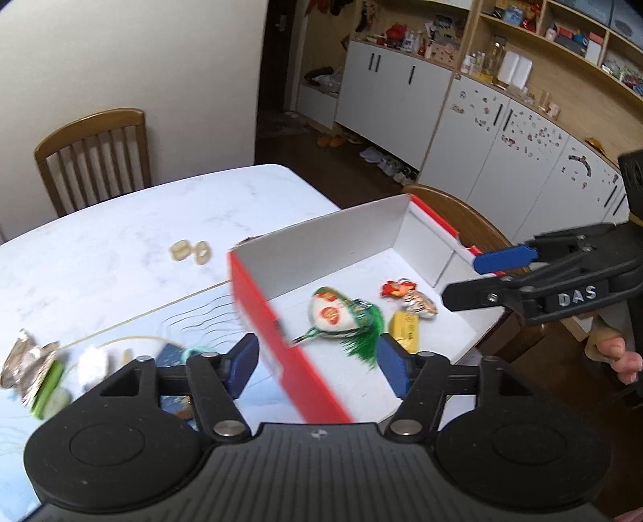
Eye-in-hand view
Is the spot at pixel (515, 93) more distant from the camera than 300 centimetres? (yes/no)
no
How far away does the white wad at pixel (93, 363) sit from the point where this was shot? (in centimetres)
About 25.4 centimetres.
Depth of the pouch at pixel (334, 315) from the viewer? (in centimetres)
About 33.5 centimetres.
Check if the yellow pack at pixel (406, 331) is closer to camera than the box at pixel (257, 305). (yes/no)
no
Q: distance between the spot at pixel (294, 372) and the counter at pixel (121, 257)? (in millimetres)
Somewhere around 336 millimetres.
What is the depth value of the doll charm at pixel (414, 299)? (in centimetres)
Close to 38.4 centimetres.
